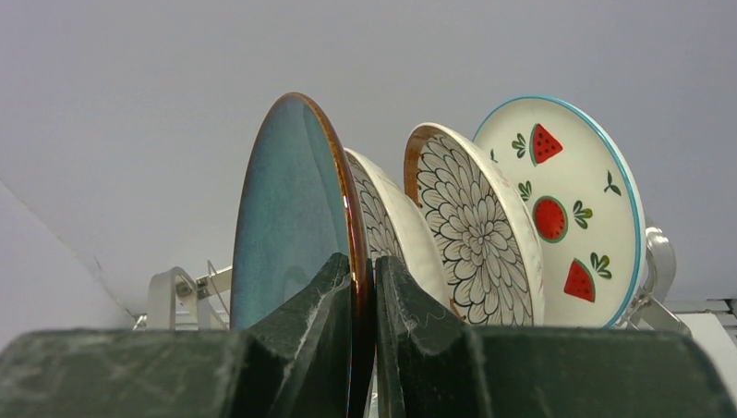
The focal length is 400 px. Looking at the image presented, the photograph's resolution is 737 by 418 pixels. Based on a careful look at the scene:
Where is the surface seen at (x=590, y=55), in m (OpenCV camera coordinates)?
(0.248, -0.172, 0.442)

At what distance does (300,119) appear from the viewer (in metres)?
0.207

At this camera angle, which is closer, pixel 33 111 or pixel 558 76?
pixel 558 76

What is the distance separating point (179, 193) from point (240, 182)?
0.108 m

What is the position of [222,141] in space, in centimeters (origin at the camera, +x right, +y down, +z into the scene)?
(-20.3, -9.3, 55.8)

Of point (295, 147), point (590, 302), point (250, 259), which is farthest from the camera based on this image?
point (590, 302)

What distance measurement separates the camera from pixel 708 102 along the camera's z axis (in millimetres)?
465

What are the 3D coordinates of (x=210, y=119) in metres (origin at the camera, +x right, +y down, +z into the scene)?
(-0.211, -0.119, 0.535)

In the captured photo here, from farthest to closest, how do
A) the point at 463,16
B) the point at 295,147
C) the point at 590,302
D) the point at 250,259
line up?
the point at 463,16
the point at 590,302
the point at 250,259
the point at 295,147

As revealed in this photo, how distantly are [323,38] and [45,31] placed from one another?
33.4 cm

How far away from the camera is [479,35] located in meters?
0.440

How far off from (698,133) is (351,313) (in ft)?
1.890

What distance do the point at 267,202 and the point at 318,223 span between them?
0.186 ft

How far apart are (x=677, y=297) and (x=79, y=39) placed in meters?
0.991

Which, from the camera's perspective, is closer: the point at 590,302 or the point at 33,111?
the point at 590,302

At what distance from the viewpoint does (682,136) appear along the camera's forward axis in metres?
0.496

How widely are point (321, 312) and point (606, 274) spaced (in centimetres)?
27.2

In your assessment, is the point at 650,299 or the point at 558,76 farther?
the point at 558,76

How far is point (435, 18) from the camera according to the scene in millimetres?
431

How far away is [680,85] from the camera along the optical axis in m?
0.455

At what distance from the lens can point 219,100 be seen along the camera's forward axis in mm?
516

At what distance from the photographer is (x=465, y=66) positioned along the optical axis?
463 mm

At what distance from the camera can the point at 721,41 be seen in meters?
0.422
